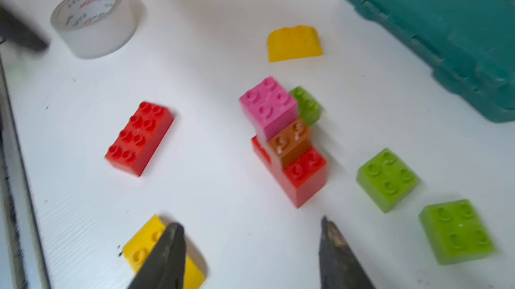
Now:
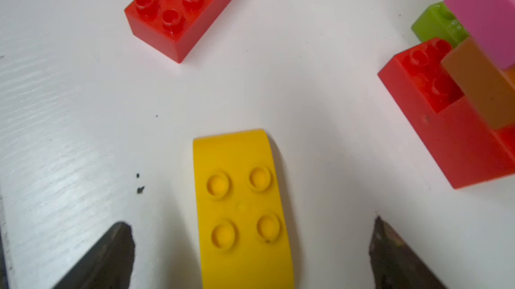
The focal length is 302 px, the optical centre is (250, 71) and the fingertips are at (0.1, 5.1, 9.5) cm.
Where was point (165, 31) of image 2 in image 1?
[125, 163]
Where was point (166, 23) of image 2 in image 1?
[125, 158]
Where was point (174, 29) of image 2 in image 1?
[130, 160]
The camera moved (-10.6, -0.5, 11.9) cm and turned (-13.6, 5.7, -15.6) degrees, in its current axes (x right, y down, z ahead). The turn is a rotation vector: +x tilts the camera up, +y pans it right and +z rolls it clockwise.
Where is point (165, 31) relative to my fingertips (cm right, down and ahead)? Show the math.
Same point in image 1: (125, 163)
Lens distortion: small
With the camera's turn undone = (125, 163) rotated by (13.6, -5.7, 15.6) degrees = (82, 51)
Parallax in x = 82 - 165 = -83 px
Pixels from centre = 82 - 250 = -168 px
Depth = (focal length * move right - pixels from centre * move ahead) / parallax = (302 * (-10.6) - (-168) * 11.9) / (-83) = (-3201.2 - (-1999.2)) / (-83) = -1202 / (-83) = 14.5 cm
Right of the camera = (x - centre x) * depth / focal length = (165 - 250) * 14.5 / 302 = -4.1 cm
Down from the camera = (y - centre y) * depth / focal length = (31 - 71) * 14.5 / 302 = -1.9 cm
From the fingertips = (right, down, depth) - fingertips = (-4.1, -1.9, 14.5) - (0.1, 5.1, 9.5) = (-4.2, -7.0, 5.0) cm
Between the fingers? no
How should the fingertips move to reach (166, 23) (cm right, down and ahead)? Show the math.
Same point in image 1: (125, 158)
Lens distortion: small
With the camera's turn undone = (125, 158) rotated by (13.6, -5.7, 15.6) degrees = (82, 46)
Parallax in x = 82 - 166 = -84 px
Pixels from centre = 82 - 250 = -168 px
Depth = (focal length * move right - pixels from centre * move ahead) / parallax = (302 * (-10.6) - (-168) * 11.9) / (-84) = (-3201.2 - (-1999.2)) / (-84) = -1202 / (-84) = 14.3 cm
Right of the camera: about -4.0 cm
Down from the camera: about -2.1 cm
From the fingertips = (right, down, depth) - fingertips = (-4.0, -2.1, 14.3) - (0.1, 5.1, 9.5) = (-4.1, -7.2, 4.8) cm
Between the fingers? no
